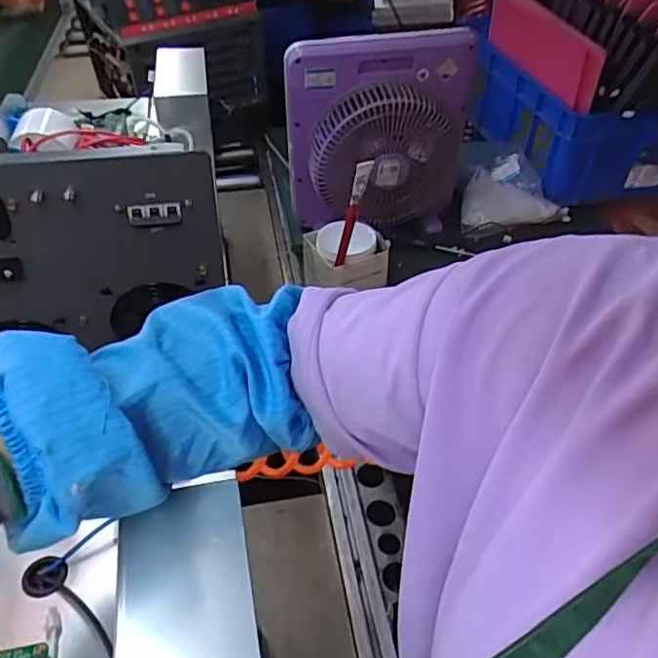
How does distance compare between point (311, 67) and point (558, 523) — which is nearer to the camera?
point (558, 523)

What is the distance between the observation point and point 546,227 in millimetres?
1187

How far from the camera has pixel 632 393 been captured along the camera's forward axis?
0.23 m

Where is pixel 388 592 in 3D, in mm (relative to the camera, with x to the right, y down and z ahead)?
(71, 315, 729)

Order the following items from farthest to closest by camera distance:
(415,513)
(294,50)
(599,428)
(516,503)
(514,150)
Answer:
(514,150), (294,50), (415,513), (516,503), (599,428)

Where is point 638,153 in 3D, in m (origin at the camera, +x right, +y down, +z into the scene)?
(0.602, -0.342, 1.195)

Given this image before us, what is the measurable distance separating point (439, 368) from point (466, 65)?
34.23 inches

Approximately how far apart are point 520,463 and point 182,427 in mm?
184

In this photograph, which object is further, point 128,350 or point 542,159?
point 542,159

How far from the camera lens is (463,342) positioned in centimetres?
28.4

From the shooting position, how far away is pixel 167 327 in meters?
0.36

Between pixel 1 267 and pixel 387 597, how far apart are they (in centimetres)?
56.2

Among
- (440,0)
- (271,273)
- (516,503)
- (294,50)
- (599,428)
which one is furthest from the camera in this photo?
(440,0)

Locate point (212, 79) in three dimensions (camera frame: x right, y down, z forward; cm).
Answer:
(-25.1, -53.7, 132.0)

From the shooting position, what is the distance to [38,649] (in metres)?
0.38

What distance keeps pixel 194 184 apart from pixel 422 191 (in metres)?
0.60

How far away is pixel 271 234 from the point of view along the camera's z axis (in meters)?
1.19

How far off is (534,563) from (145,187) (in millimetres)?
501

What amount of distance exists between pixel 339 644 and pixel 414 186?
29.60 inches

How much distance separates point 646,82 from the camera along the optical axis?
104.1cm

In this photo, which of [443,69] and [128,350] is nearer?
[128,350]

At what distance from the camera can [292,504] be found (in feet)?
2.60

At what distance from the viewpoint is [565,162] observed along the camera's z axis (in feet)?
3.85
